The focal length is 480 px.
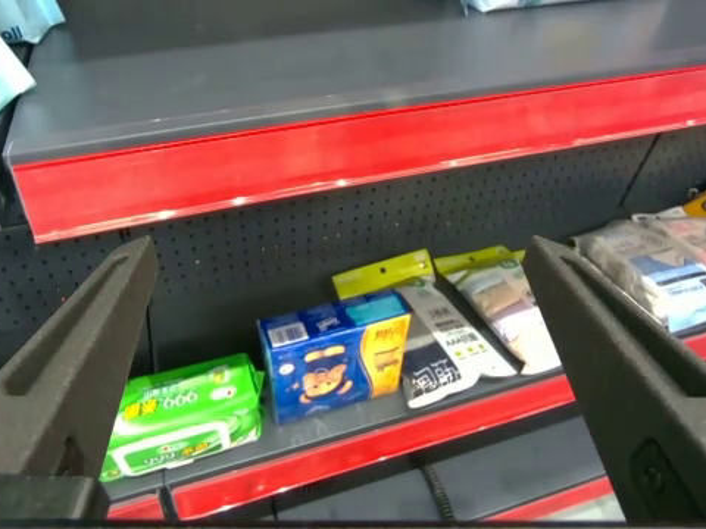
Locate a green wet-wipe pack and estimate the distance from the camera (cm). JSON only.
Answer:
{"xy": [187, 419], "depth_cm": 46.9}

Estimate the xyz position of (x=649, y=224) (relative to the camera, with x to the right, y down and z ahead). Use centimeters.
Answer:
(48.5, -6.7, 85.0)

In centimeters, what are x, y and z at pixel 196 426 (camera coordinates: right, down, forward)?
(-15.7, 16.3, 47.3)

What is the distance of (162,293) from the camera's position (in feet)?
2.089

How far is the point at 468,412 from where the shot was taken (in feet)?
2.008

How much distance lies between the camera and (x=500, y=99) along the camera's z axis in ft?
1.000

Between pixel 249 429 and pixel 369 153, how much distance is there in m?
0.367

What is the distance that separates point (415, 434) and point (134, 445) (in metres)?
0.324

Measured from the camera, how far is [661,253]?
0.784 m

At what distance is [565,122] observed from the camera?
32.8 centimetres

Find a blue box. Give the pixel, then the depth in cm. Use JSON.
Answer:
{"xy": [334, 354], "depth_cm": 51.8}

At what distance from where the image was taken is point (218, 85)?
0.959 feet

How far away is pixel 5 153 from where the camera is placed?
0.227 m

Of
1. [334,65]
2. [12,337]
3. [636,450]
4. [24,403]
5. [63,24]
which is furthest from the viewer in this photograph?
[12,337]

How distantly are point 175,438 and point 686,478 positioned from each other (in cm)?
47.5

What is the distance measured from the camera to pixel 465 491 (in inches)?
36.61

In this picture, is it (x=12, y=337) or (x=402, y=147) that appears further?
(x=12, y=337)

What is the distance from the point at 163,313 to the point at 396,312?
33.6 cm

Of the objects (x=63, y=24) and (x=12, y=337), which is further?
(x=12, y=337)
